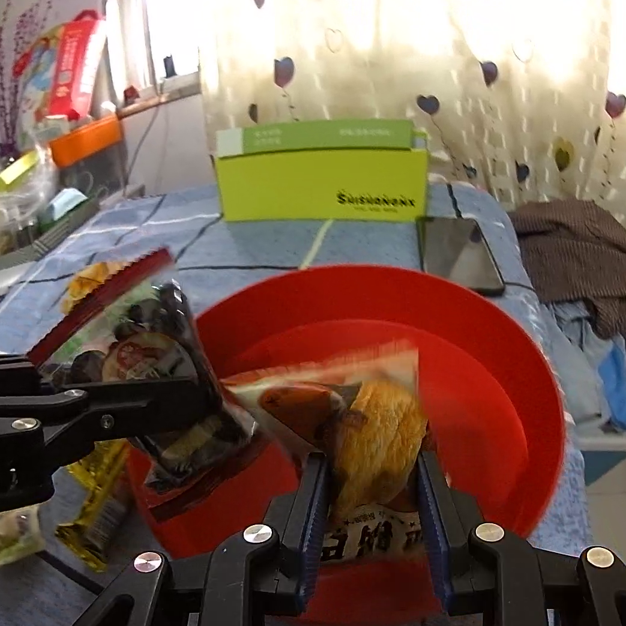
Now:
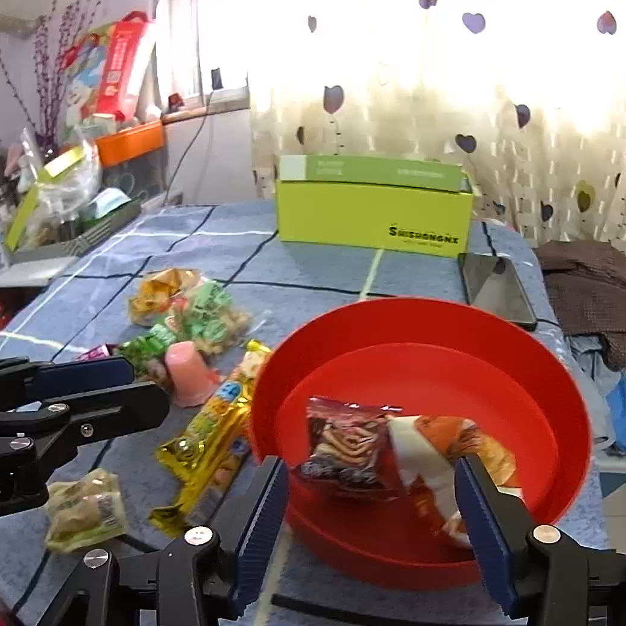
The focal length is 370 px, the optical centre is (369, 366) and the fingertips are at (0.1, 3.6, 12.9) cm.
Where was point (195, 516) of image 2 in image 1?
[96, 533]
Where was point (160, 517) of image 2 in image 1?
[64, 534]
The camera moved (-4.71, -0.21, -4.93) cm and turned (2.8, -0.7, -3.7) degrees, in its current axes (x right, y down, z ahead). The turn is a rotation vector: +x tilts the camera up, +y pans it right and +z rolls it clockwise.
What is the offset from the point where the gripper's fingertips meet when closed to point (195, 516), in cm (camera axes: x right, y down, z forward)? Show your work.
Match in image 1: (96, 533)
Lens distortion: too large to triangulate
Depth by eye ≈ 19.2 cm
Right of the camera ≈ -10.5 cm
Down from the camera ≈ 9.1 cm
From the fingertips = (right, down, depth) - fingertips = (-10.5, 9.1, 19.2) - (0.1, 3.6, 12.9) = (-10.6, 5.5, 6.3) cm
Would the fingertips close on that exact spot? no
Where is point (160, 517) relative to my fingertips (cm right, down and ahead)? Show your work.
Match in image 1: (64, 534)
Lens distortion: too large to triangulate
Depth by eye ≈ 18.5 cm
Right of the camera ≈ -12.7 cm
Down from the camera ≈ 9.2 cm
From the fingertips = (right, down, depth) - fingertips = (-12.7, 9.2, 18.5) - (0.1, 3.6, 12.9) = (-12.8, 5.6, 5.6) cm
Would the fingertips close on that exact spot? no
